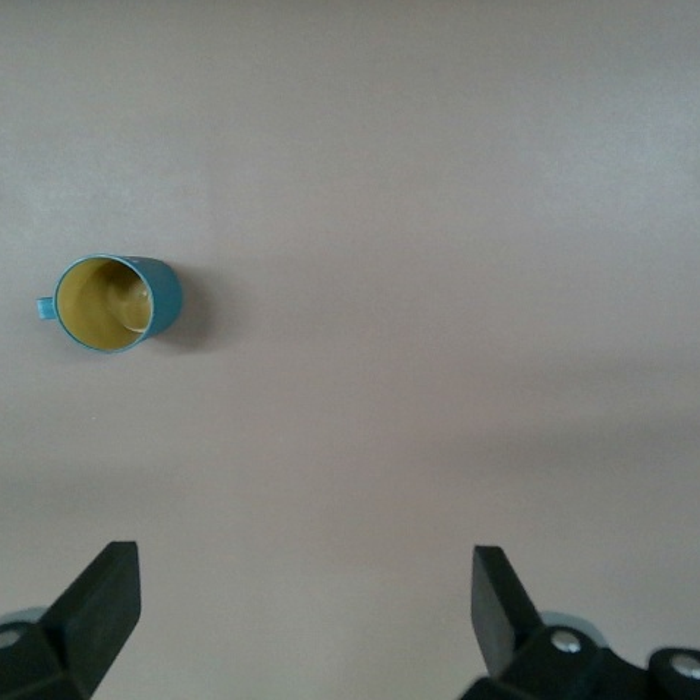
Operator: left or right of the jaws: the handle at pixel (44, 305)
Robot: left
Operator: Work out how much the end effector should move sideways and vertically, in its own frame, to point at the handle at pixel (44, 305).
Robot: 24.4 centimetres left, 6.1 centimetres up
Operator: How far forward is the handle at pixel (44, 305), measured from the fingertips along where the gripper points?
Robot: 32.4 centimetres
